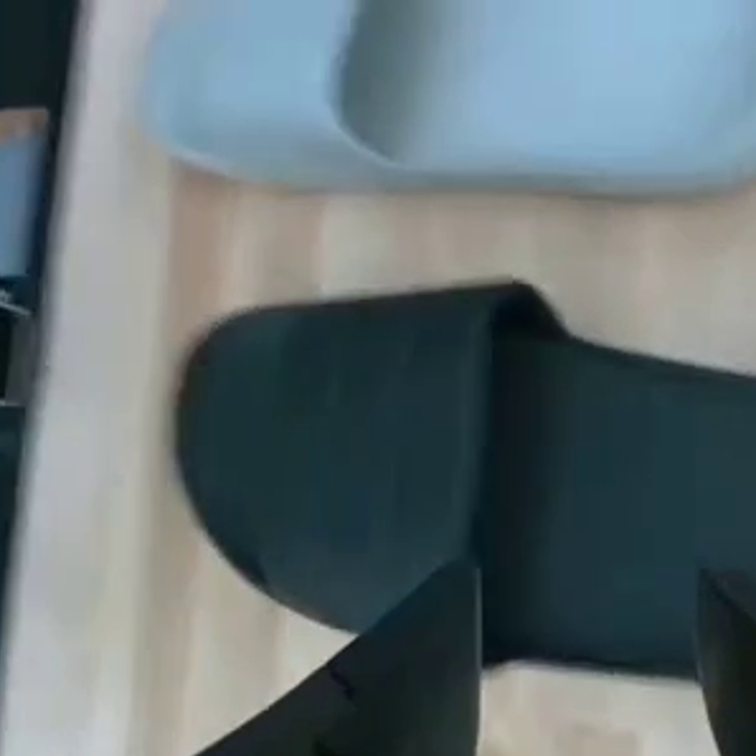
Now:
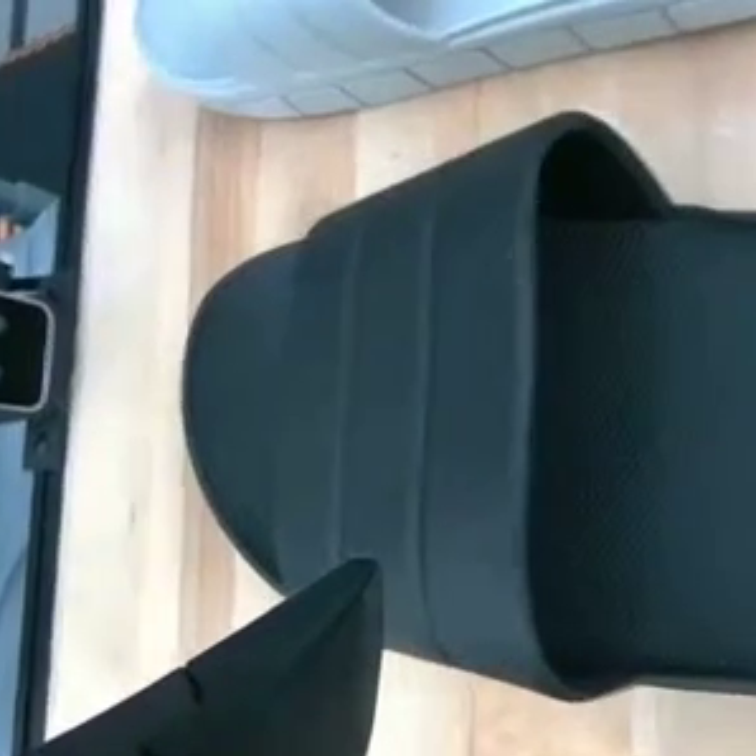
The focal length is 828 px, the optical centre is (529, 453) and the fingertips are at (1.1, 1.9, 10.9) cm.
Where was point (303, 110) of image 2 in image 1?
[284, 185]
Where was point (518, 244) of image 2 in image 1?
[476, 360]
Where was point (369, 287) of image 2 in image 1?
[356, 370]
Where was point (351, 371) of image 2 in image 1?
[337, 433]
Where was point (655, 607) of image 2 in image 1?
[536, 607]
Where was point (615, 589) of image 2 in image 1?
[511, 594]
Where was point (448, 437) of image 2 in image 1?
[413, 488]
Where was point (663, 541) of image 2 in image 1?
[546, 564]
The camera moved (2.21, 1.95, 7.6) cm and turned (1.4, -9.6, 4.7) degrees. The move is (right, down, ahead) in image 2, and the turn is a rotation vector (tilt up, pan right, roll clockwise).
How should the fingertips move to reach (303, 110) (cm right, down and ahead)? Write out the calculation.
Match in image 1: (284, 185)
Lens distortion: small
With the camera's turn undone = (284, 185) rotated by (-1.4, 9.6, -4.7) degrees = (411, 231)
Parallax in y = 231 - 110 = 121 px
Pixels from centre = 231 - 453 = -222 px
Depth = (focal length · move down - pixels from centre · move ahead) / parallax = (828 · 1.95 - (-222) · 7.6) / 121 = (1614.6 - (-1687.2)) / 121 = 3301.8 / 121 = 27.3 cm
Right of the camera = (x - centre x) · depth / focal length = (303 - 529) · 27.3 / 828 = -7.5 cm
Down from the camera = (y - centre y) · depth / focal length = (110 - 453) · 27.3 / 828 = -11.3 cm
Offset = (right, down, depth) - fingertips = (-7.5, -11.3, 27.3) - (1.1, 1.9, 10.9) = (-8.6, -13.2, 16.4) cm
Between the fingers? no
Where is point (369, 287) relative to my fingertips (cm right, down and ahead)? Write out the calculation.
Match in image 1: (356, 370)
Lens distortion: small
With the camera's turn undone = (356, 370) rotated by (-1.4, 9.6, -4.7) degrees = (492, 400)
Parallax in x = 492 - 369 = 123 px
Pixels from centre = 492 - 529 = -37 px
Depth = (focal length · move right - pixels from centre · move ahead) / parallax = (828 · 2.21 - (-37) · 7.6) / 123 = (1829.88 - (-281.2)) / 123 = 2111.08 / 123 = 17.2 cm
Right of the camera = (x - centre x) · depth / focal length = (369 - 529) · 17.2 / 828 = -3.3 cm
Down from the camera = (y - centre y) · depth / focal length = (287 - 453) · 17.2 / 828 = -3.4 cm
Offset = (right, down, depth) - fingertips = (-3.3, -3.4, 17.2) - (1.1, 1.9, 10.9) = (-4.4, -5.3, 6.3) cm
Between the fingers? no
